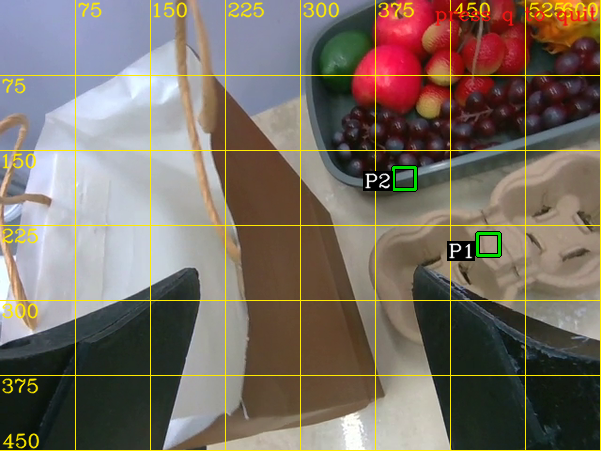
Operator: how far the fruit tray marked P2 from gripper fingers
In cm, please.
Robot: 23.8 cm
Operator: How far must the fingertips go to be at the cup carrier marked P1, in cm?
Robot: 21.0 cm
